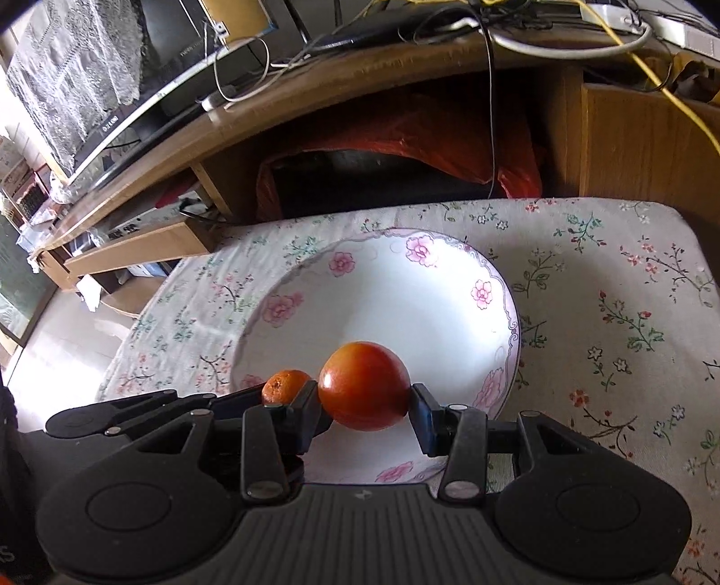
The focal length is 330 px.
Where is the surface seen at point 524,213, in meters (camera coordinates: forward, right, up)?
(0.240, 0.131, 0.080)

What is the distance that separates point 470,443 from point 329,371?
6.6 cm

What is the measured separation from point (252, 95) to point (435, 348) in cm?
34.1

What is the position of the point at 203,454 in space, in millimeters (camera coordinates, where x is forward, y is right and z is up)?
(66, -36, -33)

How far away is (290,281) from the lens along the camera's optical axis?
9.83 inches

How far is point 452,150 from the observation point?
1.055 ft

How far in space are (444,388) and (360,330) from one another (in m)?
0.075

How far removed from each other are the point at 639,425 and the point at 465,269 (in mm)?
143

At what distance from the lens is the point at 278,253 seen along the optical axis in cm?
33.8

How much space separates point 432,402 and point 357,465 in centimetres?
8.2

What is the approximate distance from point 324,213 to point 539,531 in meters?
0.386

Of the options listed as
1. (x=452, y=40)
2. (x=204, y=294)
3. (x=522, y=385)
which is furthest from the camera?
(x=204, y=294)

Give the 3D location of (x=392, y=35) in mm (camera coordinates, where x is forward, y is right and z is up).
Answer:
(270, 32, 299)

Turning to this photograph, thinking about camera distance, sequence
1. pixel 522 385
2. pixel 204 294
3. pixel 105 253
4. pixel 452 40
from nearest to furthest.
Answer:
pixel 522 385 → pixel 452 40 → pixel 204 294 → pixel 105 253

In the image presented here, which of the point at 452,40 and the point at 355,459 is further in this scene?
the point at 452,40

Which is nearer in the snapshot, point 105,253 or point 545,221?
point 545,221

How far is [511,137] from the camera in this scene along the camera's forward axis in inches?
13.61

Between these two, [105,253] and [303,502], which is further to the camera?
[105,253]

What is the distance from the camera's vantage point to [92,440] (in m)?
0.111

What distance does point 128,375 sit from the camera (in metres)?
0.298

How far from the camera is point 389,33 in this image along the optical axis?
269 mm

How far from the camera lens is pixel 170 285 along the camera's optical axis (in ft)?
1.241

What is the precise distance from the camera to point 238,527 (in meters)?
0.046
